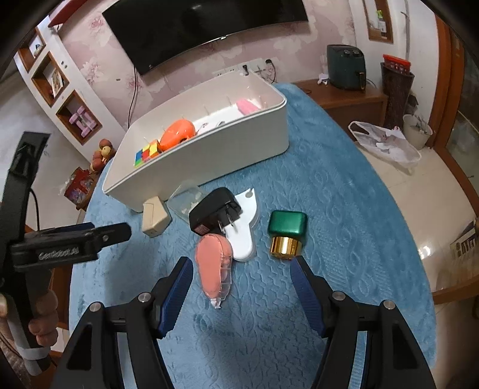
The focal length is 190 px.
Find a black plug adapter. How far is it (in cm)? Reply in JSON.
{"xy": [214, 214], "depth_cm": 19.2}
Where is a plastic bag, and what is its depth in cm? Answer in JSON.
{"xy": [386, 141], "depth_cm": 87.1}
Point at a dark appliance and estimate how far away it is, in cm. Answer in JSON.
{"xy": [345, 70], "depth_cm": 71.4}
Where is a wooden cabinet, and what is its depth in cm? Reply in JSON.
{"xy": [344, 99], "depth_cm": 78.3}
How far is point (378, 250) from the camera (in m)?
0.15
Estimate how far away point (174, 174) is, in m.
0.25
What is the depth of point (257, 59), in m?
0.87
